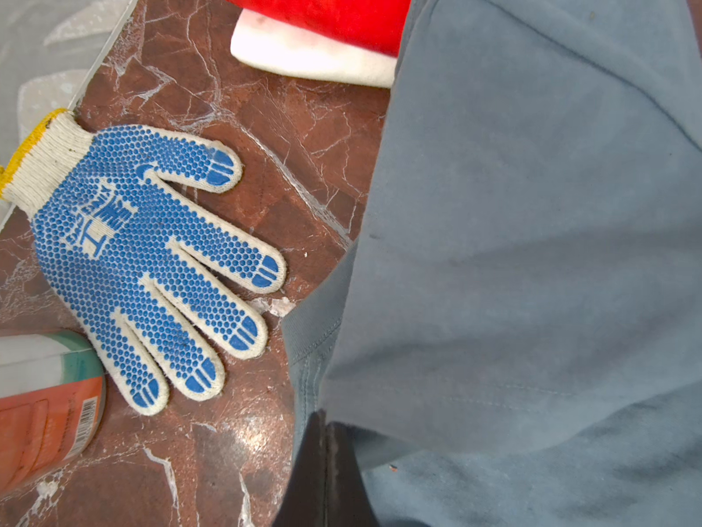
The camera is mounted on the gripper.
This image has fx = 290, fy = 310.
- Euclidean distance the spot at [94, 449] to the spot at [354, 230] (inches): 8.2
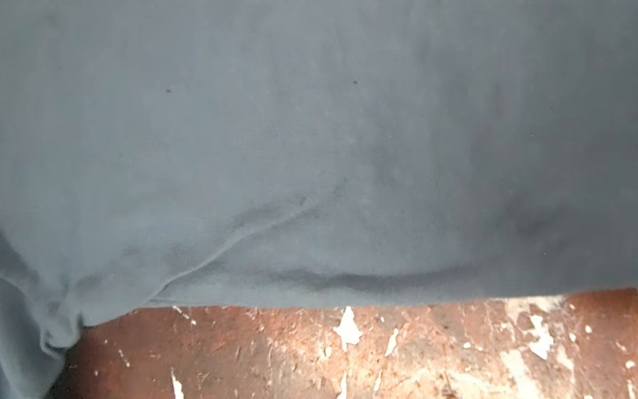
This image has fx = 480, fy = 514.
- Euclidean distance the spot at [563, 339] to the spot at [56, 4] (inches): 8.9
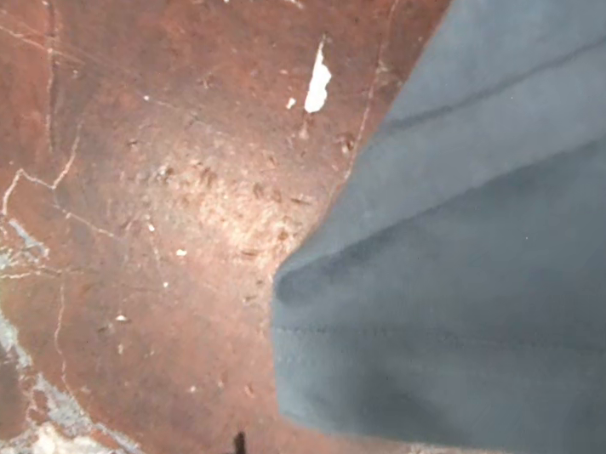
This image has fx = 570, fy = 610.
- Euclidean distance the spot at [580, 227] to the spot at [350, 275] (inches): 1.9
